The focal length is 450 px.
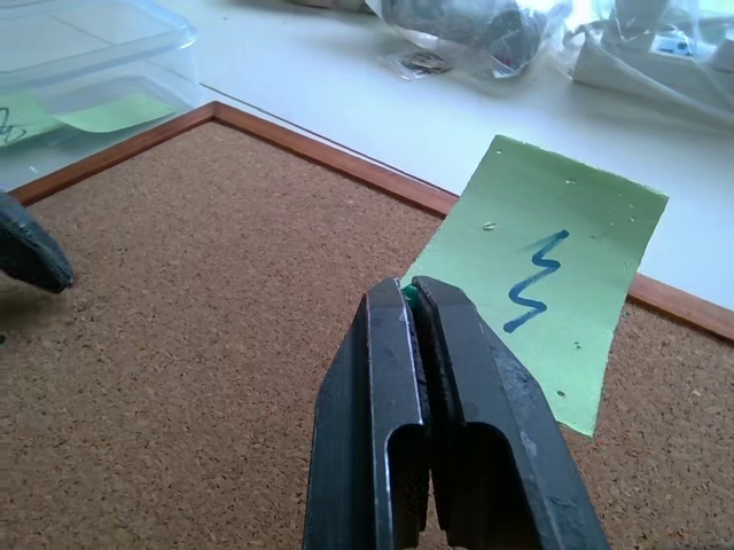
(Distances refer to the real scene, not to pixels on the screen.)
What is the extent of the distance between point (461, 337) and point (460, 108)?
0.320 meters

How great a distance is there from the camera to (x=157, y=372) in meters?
0.172

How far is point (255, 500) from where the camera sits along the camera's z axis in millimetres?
140

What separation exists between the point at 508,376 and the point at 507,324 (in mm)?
53

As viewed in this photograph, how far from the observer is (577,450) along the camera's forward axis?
0.493 ft

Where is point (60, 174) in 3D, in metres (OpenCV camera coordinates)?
(-0.179, -0.060, 0.264)

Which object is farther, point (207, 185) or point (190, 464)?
point (207, 185)

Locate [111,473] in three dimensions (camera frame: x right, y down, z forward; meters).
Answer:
(-0.082, 0.065, 0.146)

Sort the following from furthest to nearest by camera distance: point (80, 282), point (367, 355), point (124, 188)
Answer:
point (124, 188), point (80, 282), point (367, 355)

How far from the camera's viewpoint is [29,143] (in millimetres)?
296

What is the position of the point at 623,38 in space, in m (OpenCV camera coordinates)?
(0.213, -0.194, 0.363)

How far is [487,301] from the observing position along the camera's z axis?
0.395 ft

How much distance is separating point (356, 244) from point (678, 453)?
153mm

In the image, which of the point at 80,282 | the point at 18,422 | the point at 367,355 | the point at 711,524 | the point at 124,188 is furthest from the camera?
the point at 124,188

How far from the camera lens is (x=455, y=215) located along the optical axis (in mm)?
137

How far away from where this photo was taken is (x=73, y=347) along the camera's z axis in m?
0.181

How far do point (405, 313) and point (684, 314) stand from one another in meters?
0.172

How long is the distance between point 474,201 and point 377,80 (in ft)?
0.936

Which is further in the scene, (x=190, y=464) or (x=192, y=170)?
(x=192, y=170)

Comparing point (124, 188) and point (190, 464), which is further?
point (124, 188)

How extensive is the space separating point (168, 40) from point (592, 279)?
0.316 meters

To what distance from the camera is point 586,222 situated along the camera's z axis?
0.426ft

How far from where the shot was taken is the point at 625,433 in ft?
0.507
